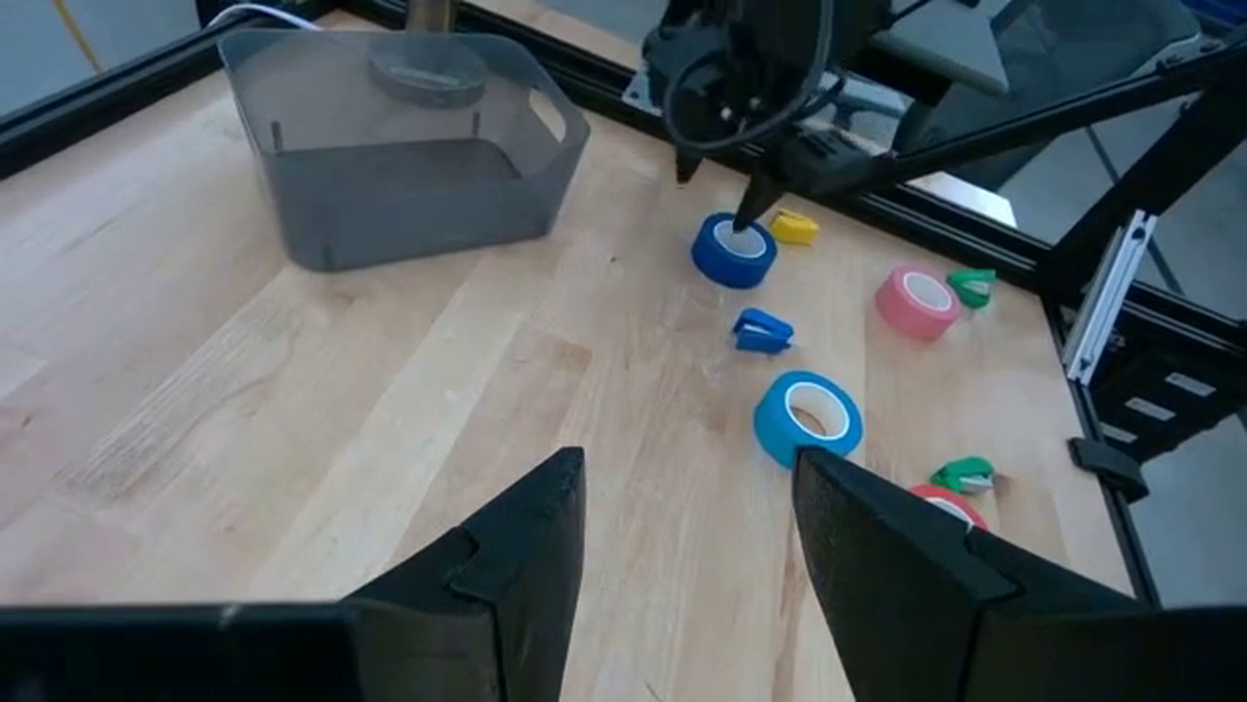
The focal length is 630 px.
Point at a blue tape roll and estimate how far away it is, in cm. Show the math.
Pixel: (803, 390)
Edge pixels: (754, 428), (855, 404)
Size in the image = √((855 − 754)² + (428 − 404)²) = 104 px
True size ≈ 6.6 cm
Depth = focal length × true size / size in the image = 630 × 6.6 / 104 = 40.0 cm
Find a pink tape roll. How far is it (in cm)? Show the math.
Pixel: (916, 301)
Edge pixels: (889, 275), (945, 330)
Size in the image = √((945 − 889)² + (330 − 275)²) = 78 px
True size ≈ 6.0 cm
Depth = focal length × true size / size in the image = 630 × 6.0 / 78 = 48.5 cm
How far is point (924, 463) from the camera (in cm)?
41.5
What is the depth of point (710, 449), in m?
0.37
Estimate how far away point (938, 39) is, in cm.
81.1
